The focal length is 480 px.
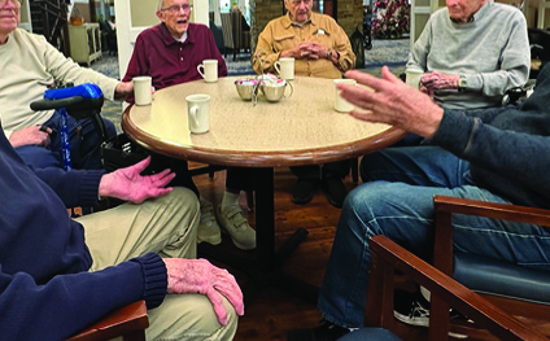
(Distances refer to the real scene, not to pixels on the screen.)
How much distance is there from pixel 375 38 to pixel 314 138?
13.5 m

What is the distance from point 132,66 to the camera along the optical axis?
2786mm

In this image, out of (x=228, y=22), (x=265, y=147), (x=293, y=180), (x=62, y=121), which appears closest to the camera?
(x=265, y=147)

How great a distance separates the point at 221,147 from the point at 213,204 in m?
1.31

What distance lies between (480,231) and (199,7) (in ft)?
9.84

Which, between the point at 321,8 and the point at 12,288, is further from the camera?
the point at 321,8

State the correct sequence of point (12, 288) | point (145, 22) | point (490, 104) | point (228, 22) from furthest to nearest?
point (228, 22) → point (145, 22) → point (490, 104) → point (12, 288)

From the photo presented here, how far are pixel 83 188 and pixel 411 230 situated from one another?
866 mm

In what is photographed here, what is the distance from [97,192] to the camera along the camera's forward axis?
1277 millimetres

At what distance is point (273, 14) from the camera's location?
9848 millimetres

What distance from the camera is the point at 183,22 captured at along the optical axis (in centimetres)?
271

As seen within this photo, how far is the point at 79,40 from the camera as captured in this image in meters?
8.57

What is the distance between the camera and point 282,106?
1.72 meters

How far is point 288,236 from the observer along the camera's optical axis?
7.64 ft

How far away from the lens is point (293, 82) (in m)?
2.23

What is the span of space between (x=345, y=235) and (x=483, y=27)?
1630mm

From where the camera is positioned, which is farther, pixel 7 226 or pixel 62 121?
pixel 62 121

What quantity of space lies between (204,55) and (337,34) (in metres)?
0.93

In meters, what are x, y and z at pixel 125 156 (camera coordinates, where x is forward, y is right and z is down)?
(1.85, -0.59, -0.06)

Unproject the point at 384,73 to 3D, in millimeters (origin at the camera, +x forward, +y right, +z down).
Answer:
(1212, 272, -247)

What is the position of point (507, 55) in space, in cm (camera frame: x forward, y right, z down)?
(237, 111, -56)

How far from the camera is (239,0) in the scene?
1559 centimetres
